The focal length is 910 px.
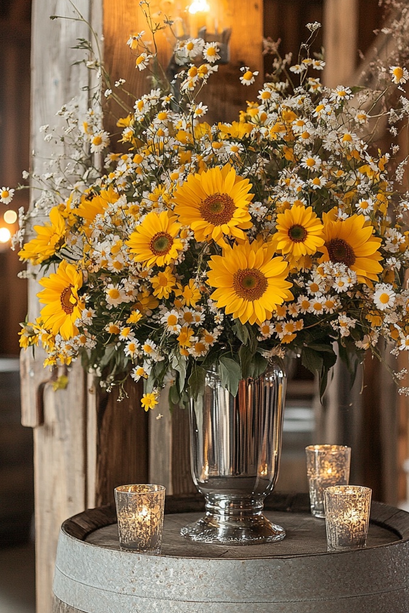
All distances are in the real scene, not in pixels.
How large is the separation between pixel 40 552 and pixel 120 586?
87 centimetres

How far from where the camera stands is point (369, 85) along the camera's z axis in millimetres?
2722

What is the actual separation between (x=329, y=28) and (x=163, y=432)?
1.87m

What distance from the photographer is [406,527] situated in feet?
4.96

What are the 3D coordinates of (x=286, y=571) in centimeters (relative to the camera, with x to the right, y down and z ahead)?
(11, 36, 122)

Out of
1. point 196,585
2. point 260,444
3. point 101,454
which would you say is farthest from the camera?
point 101,454

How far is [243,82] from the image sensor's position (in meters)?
1.44

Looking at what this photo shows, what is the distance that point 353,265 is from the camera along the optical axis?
130 cm

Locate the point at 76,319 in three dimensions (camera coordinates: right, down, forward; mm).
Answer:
(-187, 20, 1339)

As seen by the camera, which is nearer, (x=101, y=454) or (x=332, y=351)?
(x=332, y=351)

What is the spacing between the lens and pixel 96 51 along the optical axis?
1.92 meters

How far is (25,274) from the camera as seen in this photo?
173 centimetres

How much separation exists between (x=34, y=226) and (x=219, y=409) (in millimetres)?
426

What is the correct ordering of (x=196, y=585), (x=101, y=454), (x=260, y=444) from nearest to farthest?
(x=196, y=585)
(x=260, y=444)
(x=101, y=454)

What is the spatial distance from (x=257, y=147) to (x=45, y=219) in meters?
0.77

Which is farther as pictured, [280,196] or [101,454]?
[101,454]

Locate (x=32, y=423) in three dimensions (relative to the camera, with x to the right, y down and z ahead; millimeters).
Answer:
(-388, 264, 2061)

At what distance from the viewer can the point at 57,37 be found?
201cm

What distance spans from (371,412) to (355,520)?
2056 mm

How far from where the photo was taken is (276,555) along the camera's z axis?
1.23 m

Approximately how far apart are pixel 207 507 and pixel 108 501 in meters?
0.48

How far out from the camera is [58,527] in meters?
2.03

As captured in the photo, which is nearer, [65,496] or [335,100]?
[335,100]
